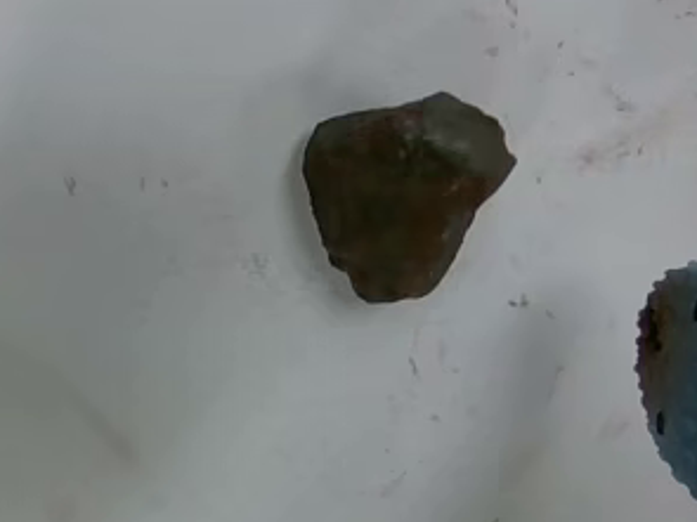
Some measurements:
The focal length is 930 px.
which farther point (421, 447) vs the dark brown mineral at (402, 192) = Point (421, 447)
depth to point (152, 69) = 0.122 m
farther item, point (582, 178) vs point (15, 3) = Point (582, 178)
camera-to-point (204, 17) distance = 0.121 m
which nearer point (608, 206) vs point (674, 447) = Point (674, 447)
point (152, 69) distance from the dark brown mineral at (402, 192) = 0.037 m
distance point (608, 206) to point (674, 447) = 0.043 m
